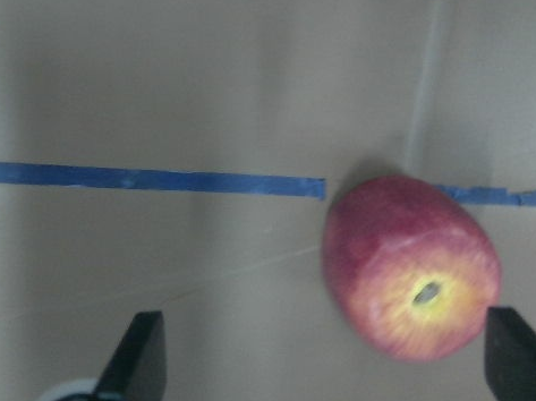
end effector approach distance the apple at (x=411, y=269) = 1.7 in
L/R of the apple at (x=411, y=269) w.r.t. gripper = right
